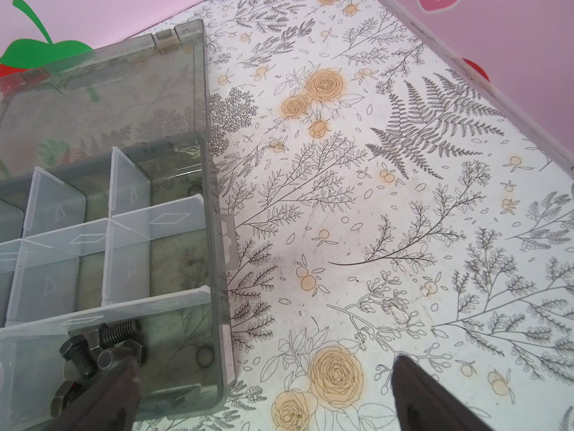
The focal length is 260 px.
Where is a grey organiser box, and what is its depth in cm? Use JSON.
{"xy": [64, 233], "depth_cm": 20.7}
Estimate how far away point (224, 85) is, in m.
0.310
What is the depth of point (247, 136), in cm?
27.8
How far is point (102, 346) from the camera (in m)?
0.202
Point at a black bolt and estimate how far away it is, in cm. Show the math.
Location: (74, 349)
Endpoints: (69, 338), (89, 377)
Apparent span = √((89 − 69)² + (377 − 338)²) = 44 px
Actual span ≈ 3.4 cm
Distance from the camera = focal length × actual span / apparent span = 260 × 3.4 / 44 = 20.1 cm
